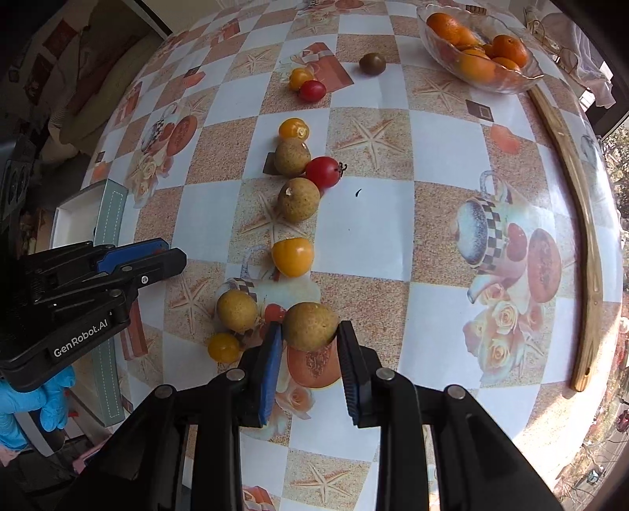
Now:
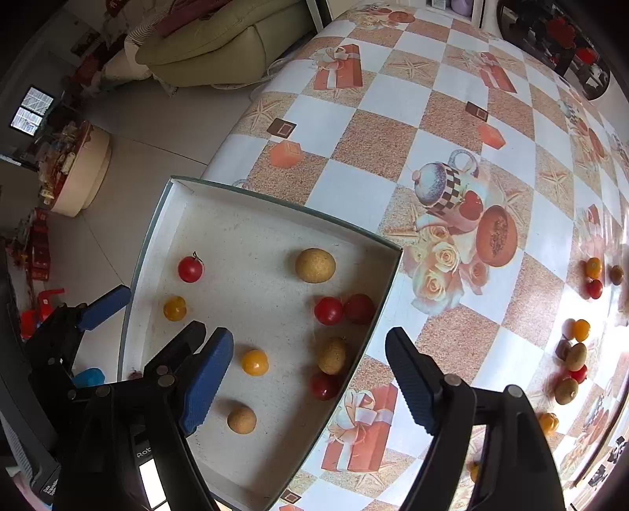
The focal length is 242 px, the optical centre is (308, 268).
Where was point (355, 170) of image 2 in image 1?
[121, 157]
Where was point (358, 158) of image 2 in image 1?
[123, 150]
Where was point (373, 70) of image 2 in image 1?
[143, 93]
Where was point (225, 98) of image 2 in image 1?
hidden
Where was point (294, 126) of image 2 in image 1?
[104, 152]
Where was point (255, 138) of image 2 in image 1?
[91, 169]
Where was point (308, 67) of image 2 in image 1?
[116, 113]
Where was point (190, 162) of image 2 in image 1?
hidden
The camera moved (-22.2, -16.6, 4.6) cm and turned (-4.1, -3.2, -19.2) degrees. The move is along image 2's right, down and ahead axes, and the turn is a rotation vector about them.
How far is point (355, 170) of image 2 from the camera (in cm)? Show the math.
Match in image 1: (121, 157)
Lens distortion: too large to triangulate
Depth by eye ≈ 18.9 cm
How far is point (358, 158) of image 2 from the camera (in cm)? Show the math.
Match in image 1: (123, 150)
Lens distortion: too large to triangulate
Depth by eye ≈ 19.0 cm
